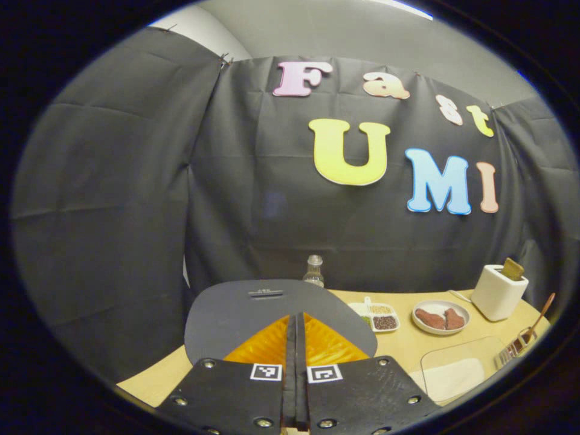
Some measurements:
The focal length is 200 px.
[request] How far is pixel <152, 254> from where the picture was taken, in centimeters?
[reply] It's roughly 60.9 cm from the lens.
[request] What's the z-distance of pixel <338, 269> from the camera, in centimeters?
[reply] 75.1 cm.
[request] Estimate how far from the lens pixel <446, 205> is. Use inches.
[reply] 26.2 in from the camera.
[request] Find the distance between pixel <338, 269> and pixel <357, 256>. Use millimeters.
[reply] About 101 mm, straight-line.
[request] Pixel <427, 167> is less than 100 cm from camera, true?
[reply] Yes.
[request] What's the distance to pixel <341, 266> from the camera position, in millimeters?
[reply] 749 mm, roughly.
